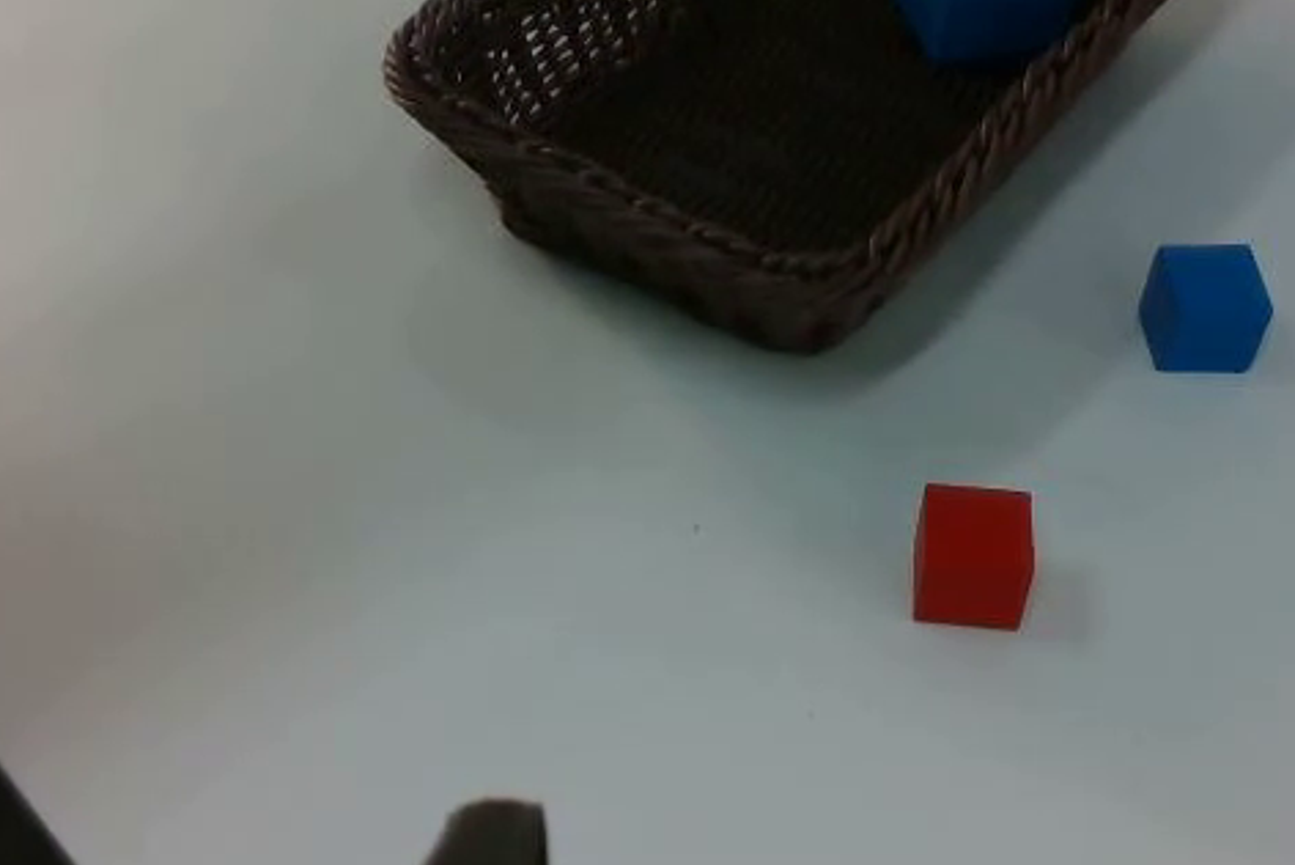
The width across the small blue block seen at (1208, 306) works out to 4.1 centimetres.
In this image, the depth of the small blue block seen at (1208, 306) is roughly 51.3 centimetres.
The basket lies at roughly 61.2 centimetres from the camera.
